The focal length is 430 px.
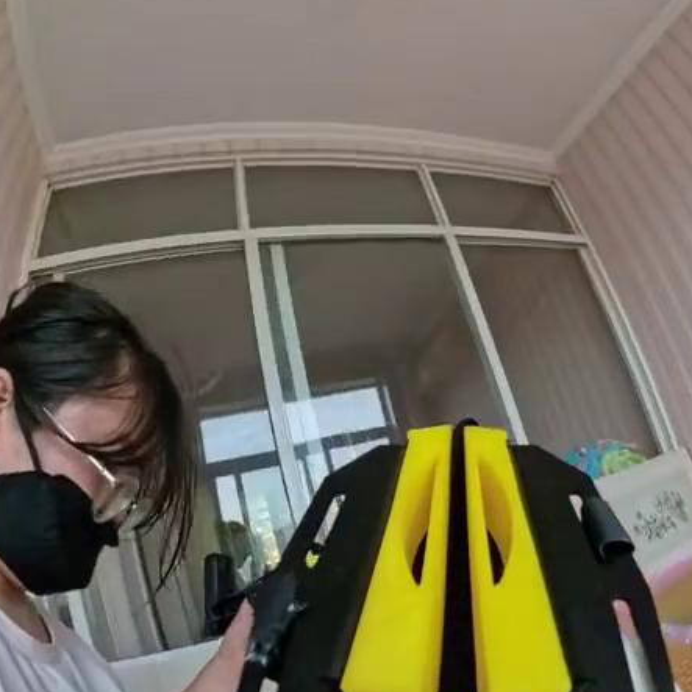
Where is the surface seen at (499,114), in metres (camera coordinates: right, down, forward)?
(0.752, -1.295, 2.157)

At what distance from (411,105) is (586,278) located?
1.351 meters

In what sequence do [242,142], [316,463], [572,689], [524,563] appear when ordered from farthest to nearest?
[242,142], [316,463], [524,563], [572,689]

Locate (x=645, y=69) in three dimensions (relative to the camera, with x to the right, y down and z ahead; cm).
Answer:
(141.7, -155.2, 171.7)

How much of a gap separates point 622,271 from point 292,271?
169.8cm

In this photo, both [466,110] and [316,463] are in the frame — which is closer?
[316,463]

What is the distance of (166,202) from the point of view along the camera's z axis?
1881 mm

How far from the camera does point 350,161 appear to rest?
2170 millimetres

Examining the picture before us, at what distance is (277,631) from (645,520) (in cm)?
191.4

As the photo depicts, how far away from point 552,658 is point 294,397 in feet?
5.385

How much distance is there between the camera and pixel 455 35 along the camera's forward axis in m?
1.685

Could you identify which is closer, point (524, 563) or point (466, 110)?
point (524, 563)

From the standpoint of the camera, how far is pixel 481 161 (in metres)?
2.354

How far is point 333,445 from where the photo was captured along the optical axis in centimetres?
163.2

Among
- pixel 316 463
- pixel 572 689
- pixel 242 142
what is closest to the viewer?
pixel 572 689

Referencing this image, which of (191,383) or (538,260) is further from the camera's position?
(538,260)

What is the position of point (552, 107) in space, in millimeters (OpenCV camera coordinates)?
(1047, -1390, 2107)

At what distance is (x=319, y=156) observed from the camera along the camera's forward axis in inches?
83.47

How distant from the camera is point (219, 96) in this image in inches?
71.95

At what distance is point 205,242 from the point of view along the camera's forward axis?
1808mm

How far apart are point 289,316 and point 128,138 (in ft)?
3.859

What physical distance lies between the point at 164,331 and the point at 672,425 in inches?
92.88

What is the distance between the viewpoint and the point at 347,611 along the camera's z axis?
64mm
